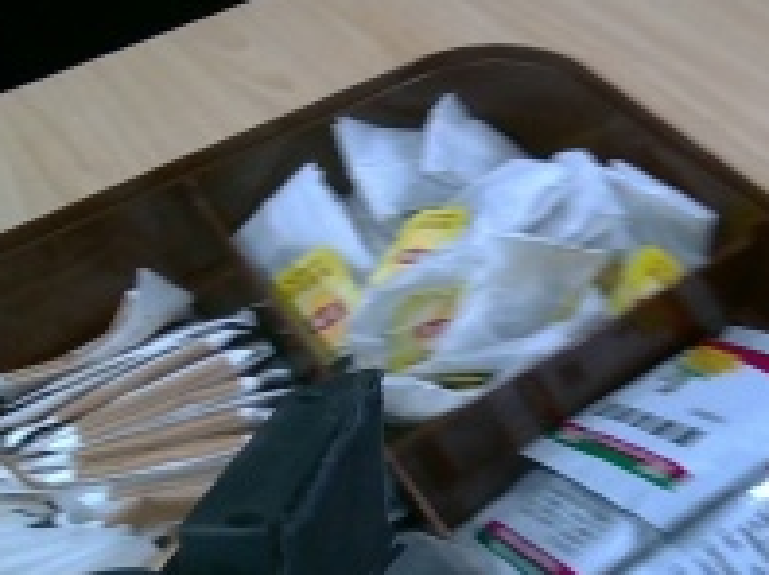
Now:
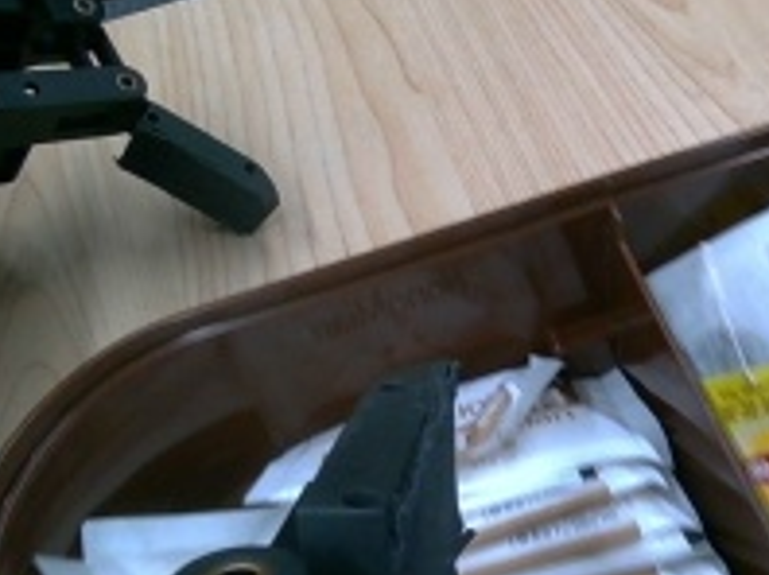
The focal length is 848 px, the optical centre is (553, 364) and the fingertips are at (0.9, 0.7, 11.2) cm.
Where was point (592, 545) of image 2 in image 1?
[198, 372]
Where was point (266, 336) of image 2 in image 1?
out of view
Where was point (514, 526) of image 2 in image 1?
[147, 375]
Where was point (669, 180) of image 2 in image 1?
[226, 159]
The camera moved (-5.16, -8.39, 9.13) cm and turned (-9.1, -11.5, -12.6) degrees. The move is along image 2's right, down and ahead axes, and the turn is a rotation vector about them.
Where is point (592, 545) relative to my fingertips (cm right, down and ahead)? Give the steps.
Match in image 1: (198, 372)
Lens distortion: small
Corrected for the turn = (198, 372) rotated by (9.1, 11.5, 12.6) degrees = (400, 184)
Disparity in y = 184 - 545 = -361 px
Pixels from centre = 184 - 364 = -180 px
Depth = (focal length × move down - pixels from centre × move ahead) / disparity = (848 × (-8.39) - (-180) × 9.13) / (-361) = (-7114.72 - (-1643.4)) / (-361) = -5471.32 / (-361) = 15.2 cm
Right of the camera = (x - centre x) × depth / focal length = (592 - 553) × 15.2 / 848 = 0.7 cm
Down from the camera = (y - centre y) × depth / focal length = (545 - 364) × 15.2 / 848 = 3.2 cm
Offset = (right, down, depth) - fingertips = (0.7, 3.2, 15.2) - (0.9, 0.7, 11.2) = (-0.2, 2.5, 4.0) cm
Is that point where the fingertips would close? no
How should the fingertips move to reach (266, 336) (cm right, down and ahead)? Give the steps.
Match in image 1: out of view, so can't triangulate
Depth by eye ≈ 16.2 cm
Right of the camera = (x - centre x) × depth / focal length = (266 - 553) × 16.2 / 848 = -5.5 cm
Down from the camera = (y - centre y) × depth / focal length = (336 - 364) × 16.2 / 848 = -0.5 cm
Offset = (right, down, depth) - fingertips = (-5.5, -0.5, 16.2) - (0.9, 0.7, 11.2) = (-6.4, -1.2, 5.0) cm
Is that point where the fingertips would close? no
